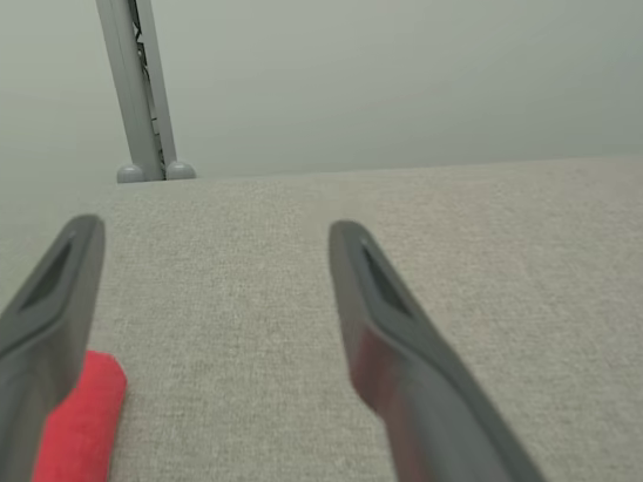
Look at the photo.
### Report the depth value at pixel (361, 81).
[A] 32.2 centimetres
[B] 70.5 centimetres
B

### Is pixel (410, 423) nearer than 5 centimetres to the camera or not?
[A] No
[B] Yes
A

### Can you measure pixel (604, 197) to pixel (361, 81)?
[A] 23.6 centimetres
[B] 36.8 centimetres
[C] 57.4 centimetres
B

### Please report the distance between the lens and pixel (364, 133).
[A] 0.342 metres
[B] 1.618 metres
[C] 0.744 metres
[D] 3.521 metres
C

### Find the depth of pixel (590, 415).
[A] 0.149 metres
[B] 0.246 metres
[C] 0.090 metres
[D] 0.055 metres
B

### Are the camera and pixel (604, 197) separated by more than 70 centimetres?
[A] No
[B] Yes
A

